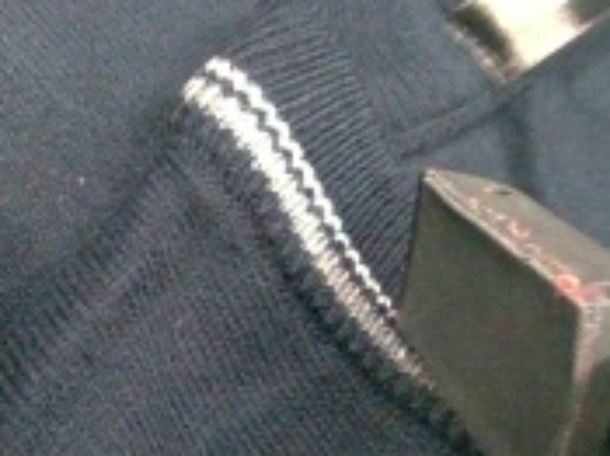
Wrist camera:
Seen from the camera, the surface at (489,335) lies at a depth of 9.7 cm.
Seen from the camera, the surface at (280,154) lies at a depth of 14.8 cm.
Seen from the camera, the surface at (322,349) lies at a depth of 14.4 cm.
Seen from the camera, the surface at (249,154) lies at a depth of 14.5 cm.
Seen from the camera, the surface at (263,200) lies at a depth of 14.4 cm.
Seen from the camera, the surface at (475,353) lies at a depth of 10.1 cm.
